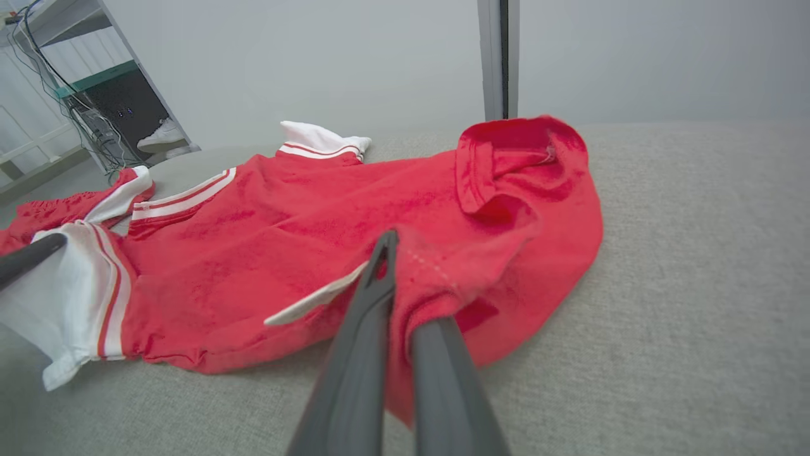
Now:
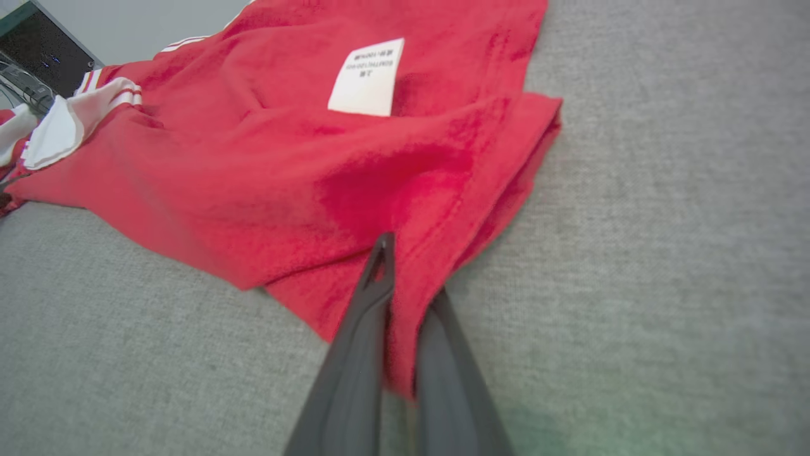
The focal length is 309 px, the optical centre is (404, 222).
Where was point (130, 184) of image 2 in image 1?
[285, 270]
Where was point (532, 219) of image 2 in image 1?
[594, 348]
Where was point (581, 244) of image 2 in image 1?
[626, 369]
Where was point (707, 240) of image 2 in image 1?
[703, 377]
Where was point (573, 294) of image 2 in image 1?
[623, 401]
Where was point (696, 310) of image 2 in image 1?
[697, 420]
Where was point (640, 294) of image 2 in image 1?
[664, 406]
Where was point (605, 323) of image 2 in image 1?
[644, 423]
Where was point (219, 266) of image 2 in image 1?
hidden
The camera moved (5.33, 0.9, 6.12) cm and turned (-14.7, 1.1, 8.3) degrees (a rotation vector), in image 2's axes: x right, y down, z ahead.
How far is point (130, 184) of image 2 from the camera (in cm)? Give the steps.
Match in image 1: (285, 270)
Lens distortion: too large to triangulate
Depth ≈ 14.8 cm
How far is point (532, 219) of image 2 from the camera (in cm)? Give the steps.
Match in image 1: (594, 348)
Lens distortion: small
Corrected for the turn = (594, 348) rotated by (14.7, -1.1, -8.3) degrees = (585, 236)
Parallax in x = 585 − 532 = 53 px
Pixels from centre = 585 − 404 = 181 px
Depth = (focal length × move right − pixels from centre × move ahead) ÷ parallax = (309 × 5.33 − 181 × 6.12) ÷ 53 = (1646.97 − 1107.72) ÷ 53 = 539.25 ÷ 53 = 10.2 cm
